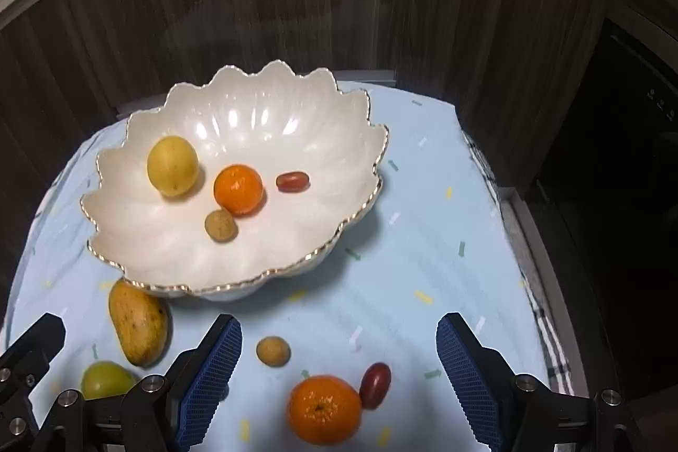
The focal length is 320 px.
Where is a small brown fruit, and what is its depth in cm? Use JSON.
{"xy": [273, 351], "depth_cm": 20.5}
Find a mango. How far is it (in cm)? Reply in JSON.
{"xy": [137, 323], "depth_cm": 20.2}
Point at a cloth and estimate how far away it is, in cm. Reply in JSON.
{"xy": [439, 238], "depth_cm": 26.7}
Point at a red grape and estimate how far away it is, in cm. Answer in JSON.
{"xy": [375, 385], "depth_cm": 19.2}
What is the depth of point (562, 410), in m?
0.060
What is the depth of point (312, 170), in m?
0.313
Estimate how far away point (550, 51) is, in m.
0.464
